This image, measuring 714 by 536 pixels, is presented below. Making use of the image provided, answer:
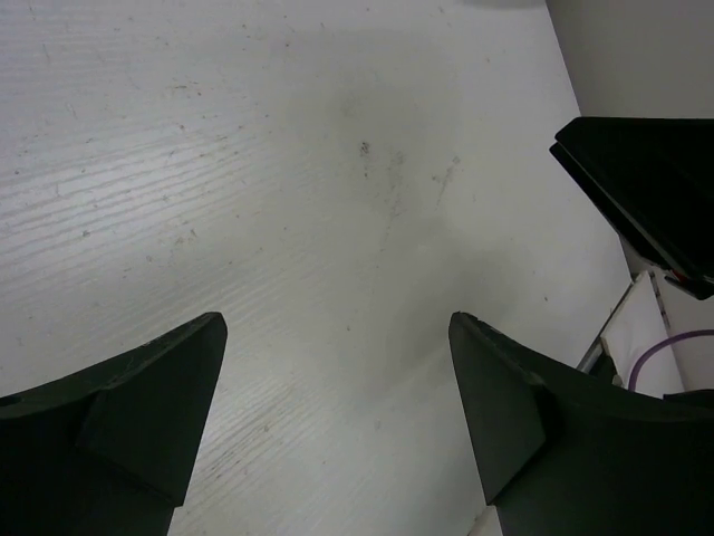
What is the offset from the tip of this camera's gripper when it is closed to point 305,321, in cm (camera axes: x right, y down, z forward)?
(-1.9, 0.9, 8.8)

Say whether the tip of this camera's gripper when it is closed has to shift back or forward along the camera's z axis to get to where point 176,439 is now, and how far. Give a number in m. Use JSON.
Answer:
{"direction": "back", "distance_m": 0.039}

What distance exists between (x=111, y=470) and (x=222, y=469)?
0.130 metres

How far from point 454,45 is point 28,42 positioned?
12.16 inches

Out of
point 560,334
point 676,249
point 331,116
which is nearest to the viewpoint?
point 676,249

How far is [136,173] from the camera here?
190 mm

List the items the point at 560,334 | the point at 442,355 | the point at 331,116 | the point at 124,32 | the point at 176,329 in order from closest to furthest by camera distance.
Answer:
the point at 176,329 → the point at 124,32 → the point at 331,116 → the point at 442,355 → the point at 560,334

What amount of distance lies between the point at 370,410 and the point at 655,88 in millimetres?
524

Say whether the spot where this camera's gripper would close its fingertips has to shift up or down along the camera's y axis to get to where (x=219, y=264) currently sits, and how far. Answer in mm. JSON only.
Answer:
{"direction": "up", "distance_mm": 21}

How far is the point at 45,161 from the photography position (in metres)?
0.169

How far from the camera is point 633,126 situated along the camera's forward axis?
0.575ft

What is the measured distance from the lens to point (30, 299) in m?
0.161

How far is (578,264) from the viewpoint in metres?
0.466

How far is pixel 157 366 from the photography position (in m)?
0.101

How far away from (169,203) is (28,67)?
0.072 m

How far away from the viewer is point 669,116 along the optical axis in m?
0.511

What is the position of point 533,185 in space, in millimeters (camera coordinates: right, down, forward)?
(181, -86, 424)

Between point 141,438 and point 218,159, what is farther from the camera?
point 218,159

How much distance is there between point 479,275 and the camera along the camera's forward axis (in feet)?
1.140

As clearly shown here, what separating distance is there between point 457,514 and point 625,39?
21.75 inches

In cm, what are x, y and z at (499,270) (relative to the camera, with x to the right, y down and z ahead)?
(12.7, -0.3, 36.6)

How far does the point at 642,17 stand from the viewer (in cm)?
49.3

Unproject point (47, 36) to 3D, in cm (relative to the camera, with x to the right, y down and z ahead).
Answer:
(-12.2, -9.6, 17.4)

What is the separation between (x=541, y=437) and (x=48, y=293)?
0.572ft

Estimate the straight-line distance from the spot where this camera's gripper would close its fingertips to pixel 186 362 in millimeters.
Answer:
51

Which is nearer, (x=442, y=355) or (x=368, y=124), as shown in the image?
(x=368, y=124)
